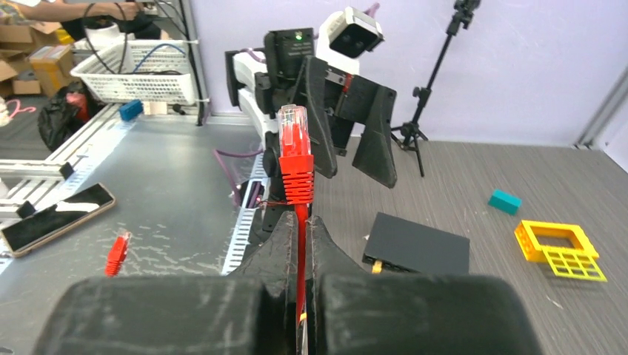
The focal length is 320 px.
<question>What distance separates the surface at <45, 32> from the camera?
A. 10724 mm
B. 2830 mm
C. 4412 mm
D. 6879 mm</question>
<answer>B</answer>
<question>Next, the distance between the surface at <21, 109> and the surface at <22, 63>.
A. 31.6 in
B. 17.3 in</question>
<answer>B</answer>
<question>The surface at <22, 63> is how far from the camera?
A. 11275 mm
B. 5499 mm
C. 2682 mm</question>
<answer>C</answer>
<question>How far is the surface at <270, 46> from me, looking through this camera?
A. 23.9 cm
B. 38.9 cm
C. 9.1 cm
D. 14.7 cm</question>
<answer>B</answer>
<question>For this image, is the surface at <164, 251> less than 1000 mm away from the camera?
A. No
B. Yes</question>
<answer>B</answer>
